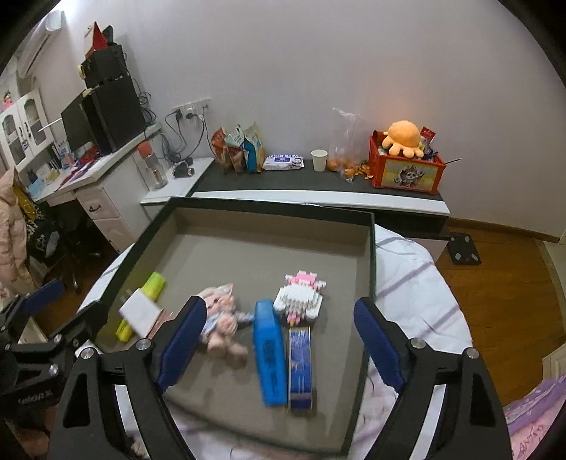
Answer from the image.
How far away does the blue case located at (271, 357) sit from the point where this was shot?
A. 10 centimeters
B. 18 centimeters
B
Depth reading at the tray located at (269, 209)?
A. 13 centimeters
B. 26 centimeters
B
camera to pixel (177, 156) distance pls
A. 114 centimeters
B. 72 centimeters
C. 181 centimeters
A
